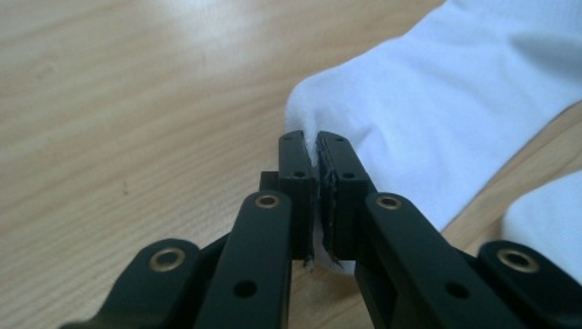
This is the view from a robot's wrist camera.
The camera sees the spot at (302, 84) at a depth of 14cm.
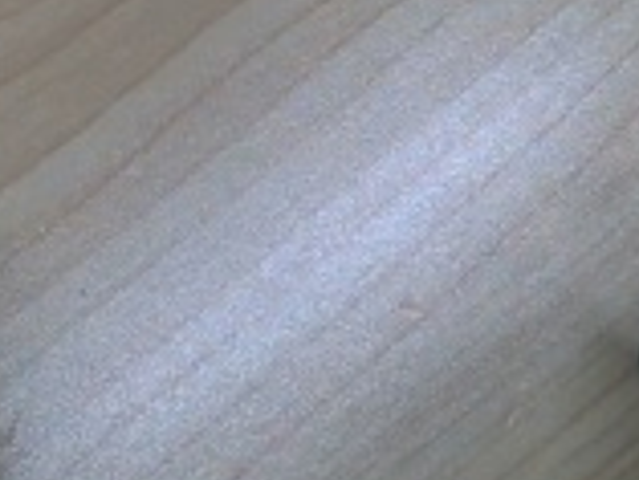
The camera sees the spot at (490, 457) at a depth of 10cm.
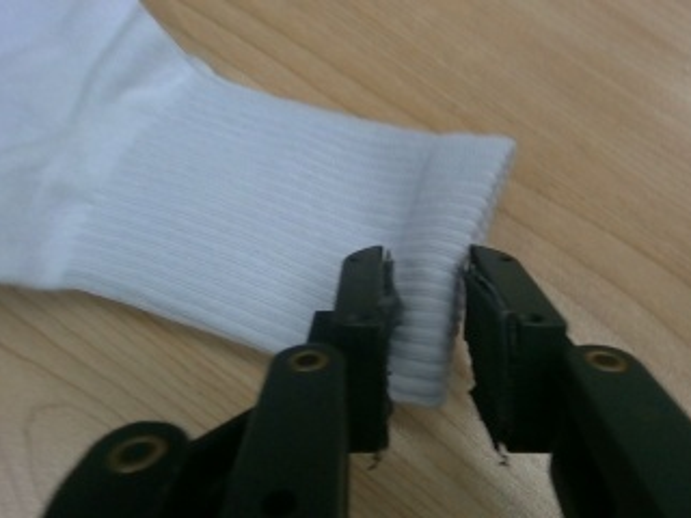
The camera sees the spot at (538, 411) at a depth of 7cm.
